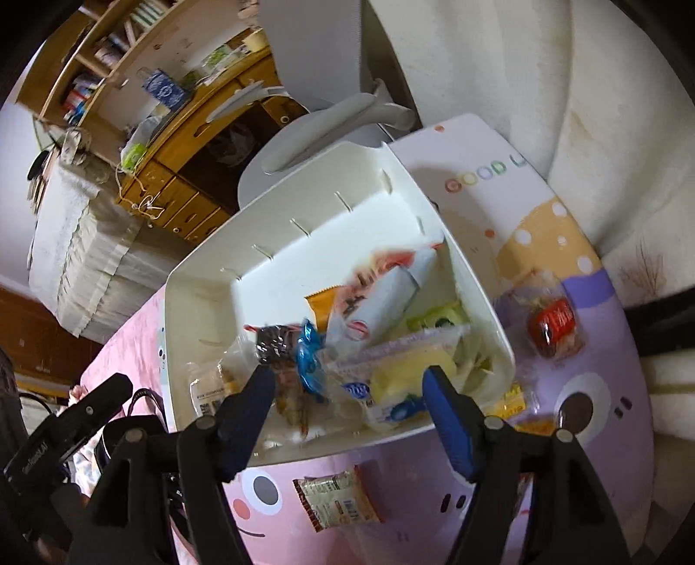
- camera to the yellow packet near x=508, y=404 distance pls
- ~17.4 cm
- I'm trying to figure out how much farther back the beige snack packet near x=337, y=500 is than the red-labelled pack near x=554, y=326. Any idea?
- ~4.4 cm
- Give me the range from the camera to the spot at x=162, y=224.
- ~112.1 cm
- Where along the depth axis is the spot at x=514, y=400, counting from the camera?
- ~17.3 cm
